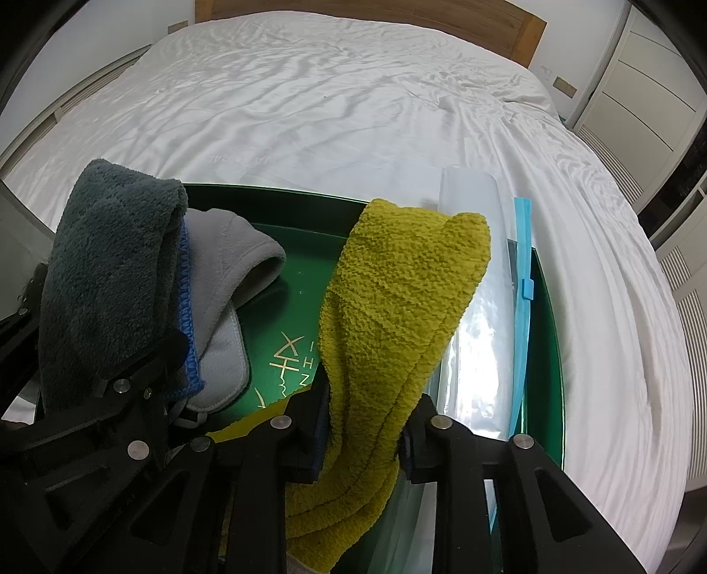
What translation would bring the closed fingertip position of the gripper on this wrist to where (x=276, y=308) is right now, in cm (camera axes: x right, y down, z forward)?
(-4.2, -3.2, 1.7)

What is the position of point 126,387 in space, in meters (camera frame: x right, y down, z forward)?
(-0.080, 0.030, 0.069)

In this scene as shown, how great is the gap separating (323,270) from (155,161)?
21.7 cm

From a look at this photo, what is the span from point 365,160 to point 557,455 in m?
0.251

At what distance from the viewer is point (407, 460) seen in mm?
71

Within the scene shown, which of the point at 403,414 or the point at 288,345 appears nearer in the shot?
the point at 403,414

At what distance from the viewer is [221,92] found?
27.9 centimetres

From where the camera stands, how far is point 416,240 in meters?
0.083

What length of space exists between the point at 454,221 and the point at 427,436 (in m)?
0.067

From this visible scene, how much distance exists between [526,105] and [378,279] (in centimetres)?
86.6

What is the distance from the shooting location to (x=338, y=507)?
9.0cm

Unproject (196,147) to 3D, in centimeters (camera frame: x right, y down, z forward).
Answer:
(-15.2, -15.0, 20.7)

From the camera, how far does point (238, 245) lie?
12.7cm

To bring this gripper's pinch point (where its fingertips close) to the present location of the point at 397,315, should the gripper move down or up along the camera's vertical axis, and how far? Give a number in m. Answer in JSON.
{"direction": "up", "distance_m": 0.032}

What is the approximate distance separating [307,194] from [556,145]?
1.774 feet

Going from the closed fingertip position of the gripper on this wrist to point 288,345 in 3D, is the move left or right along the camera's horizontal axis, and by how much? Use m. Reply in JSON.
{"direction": "left", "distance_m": 0.034}

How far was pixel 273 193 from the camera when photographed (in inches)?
5.94

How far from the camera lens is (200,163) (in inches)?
7.66

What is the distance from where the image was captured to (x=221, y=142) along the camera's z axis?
0.694 ft

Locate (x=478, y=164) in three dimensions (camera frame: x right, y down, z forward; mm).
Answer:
(129, -140, 238)

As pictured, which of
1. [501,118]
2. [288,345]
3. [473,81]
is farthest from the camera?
[473,81]

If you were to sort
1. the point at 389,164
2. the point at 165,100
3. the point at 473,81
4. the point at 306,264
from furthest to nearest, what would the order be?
the point at 473,81 → the point at 165,100 → the point at 389,164 → the point at 306,264

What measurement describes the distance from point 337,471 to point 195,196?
18.1 centimetres

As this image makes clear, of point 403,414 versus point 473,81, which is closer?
point 403,414

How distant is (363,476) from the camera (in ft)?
0.289

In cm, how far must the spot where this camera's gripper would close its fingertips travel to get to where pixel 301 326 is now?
3.9

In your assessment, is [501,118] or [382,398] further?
[501,118]
